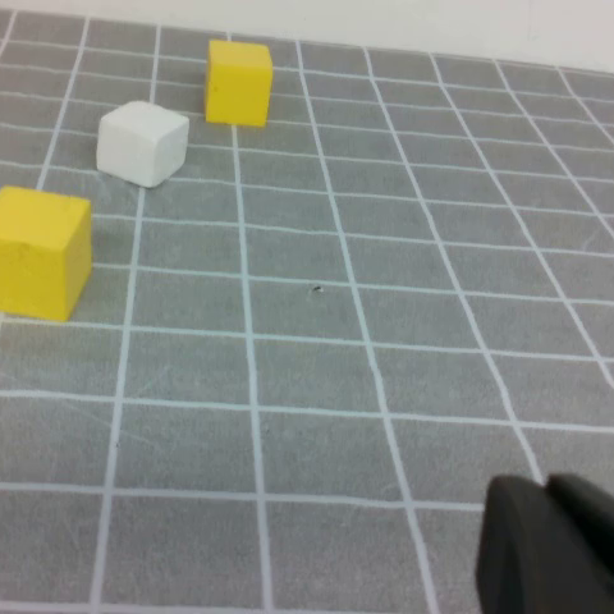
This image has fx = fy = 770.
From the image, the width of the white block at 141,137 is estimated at 4.7 cm.
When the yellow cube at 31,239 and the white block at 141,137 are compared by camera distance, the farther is the white block.
